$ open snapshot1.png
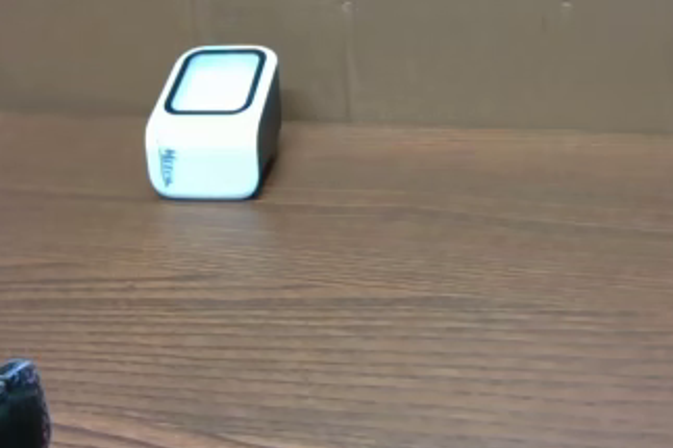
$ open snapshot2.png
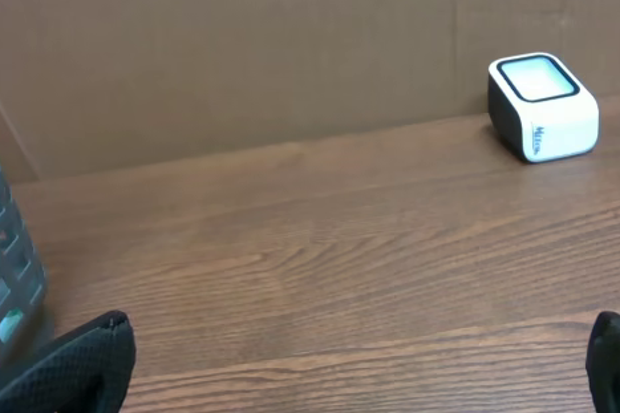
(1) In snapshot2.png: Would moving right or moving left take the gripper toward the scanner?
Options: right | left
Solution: right
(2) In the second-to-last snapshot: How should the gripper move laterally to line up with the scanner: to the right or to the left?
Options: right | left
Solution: left
